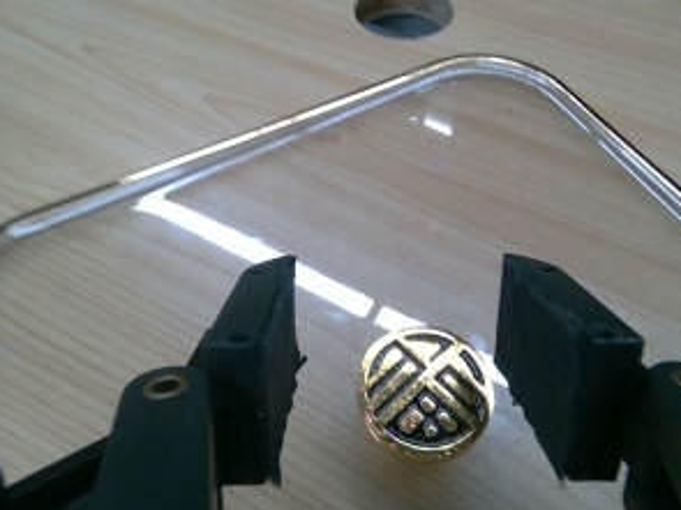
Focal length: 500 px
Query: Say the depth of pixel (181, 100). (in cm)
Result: roughly 22.2cm
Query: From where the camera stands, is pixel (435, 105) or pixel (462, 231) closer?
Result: pixel (462, 231)
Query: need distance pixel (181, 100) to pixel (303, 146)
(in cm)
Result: roughly 6.3cm
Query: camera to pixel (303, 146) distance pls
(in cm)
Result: roughly 20.4cm
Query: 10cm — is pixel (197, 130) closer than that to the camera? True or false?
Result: false
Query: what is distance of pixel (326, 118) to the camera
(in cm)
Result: roughly 21.2cm
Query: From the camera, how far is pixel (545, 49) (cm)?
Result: roughly 23.3cm
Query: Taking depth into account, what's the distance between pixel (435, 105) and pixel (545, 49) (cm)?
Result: roughly 6.7cm
